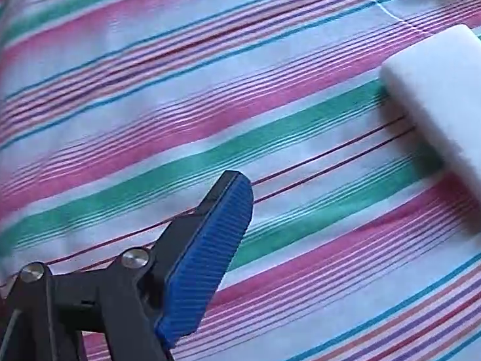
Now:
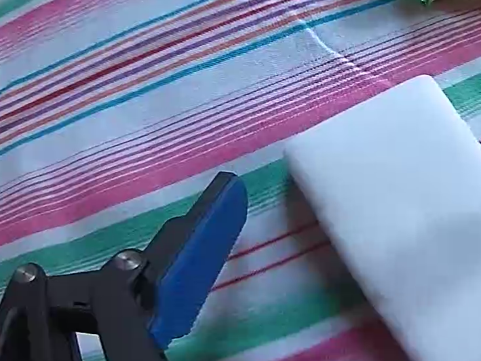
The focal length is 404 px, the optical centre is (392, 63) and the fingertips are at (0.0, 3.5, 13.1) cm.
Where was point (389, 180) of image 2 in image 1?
[452, 79]
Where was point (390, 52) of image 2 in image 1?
[433, 18]
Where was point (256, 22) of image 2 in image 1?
[342, 0]
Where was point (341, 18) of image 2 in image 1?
out of view
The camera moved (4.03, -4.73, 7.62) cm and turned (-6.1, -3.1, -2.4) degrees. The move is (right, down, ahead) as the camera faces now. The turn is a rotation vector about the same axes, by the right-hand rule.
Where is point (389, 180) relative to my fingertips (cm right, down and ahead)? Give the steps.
In image 1: (452, 79)
Lens distortion: small
Corrected for the turn = (452, 79) rotated by (6.1, 3.1, 2.4) degrees = (475, 39)
Parallax in y = 39 − 180 = -141 px
Pixels from centre = 39 − 63 = -24 px
Depth = (focal length × move down − pixels from centre × move ahead) / parallax = (404 × (-4.73) − (-24) × 7.62) / (-141) = (-1910.92 − (-182.88)) / (-141) = -1728.04 / (-141) = 12.3 cm
Right of the camera = (x − centre x) × depth / focal length = (389 − 392) × 12.3 / 404 = -0.1 cm
Down from the camera = (y − centre y) × depth / focal length = (180 − 63) × 12.3 / 404 = 3.6 cm
From the fingertips = (right, down, depth) − fingertips = (-0.1, 3.6, 12.3) − (0.0, 3.5, 13.1) = (-0.1, 0.1, -0.8) cm
If I closed now, would that point be between the fingertips? yes
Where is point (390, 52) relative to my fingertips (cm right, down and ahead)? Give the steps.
In image 1: (433, 18)
Lens distortion: small
Corrected for the turn = (433, 18) rotated by (6.1, 3.1, 2.4) degrees = (459, -24)
Parallax in y = -24 − 52 = -76 px
Pixels from centre = -24 − 63 = -87 px
Depth = (focal length × move down − pixels from centre × move ahead) / parallax = (404 × (-4.73) − (-87) × 7.62) / (-76) = (-1910.92 − (-662.94)) / (-76) = -1247.98 / (-76) = 16.4 cm
Right of the camera = (x − centre x) × depth / focal length = (390 − 392) × 16.4 / 404 = -0.1 cm
Down from the camera = (y − centre y) × depth / focal length = (52 − 63) × 16.4 / 404 = -0.4 cm
From the fingertips = (right, down, depth) − fingertips = (-0.1, -0.4, 16.4) − (0.0, 3.5, 13.1) = (-0.1, -3.9, 3.3) cm
If I closed now, would that point be between the fingertips? no
